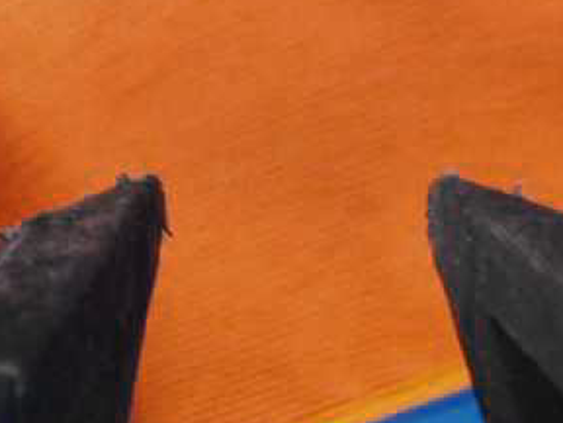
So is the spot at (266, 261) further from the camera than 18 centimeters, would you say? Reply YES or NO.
YES
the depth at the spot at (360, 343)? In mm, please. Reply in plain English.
The distance between the lens and the spot at (360, 343) is 253 millimeters.
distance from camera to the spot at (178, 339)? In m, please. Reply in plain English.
The distance from the camera to the spot at (178, 339) is 0.260 meters.
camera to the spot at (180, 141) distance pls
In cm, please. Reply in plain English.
Along the camera's viewing axis, the spot at (180, 141) is 26.3 centimeters out.
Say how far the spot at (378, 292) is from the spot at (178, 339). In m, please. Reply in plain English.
The spot at (378, 292) and the spot at (178, 339) are 0.042 meters apart.
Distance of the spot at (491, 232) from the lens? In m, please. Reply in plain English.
From where the picture was taken, the spot at (491, 232) is about 0.133 meters away.
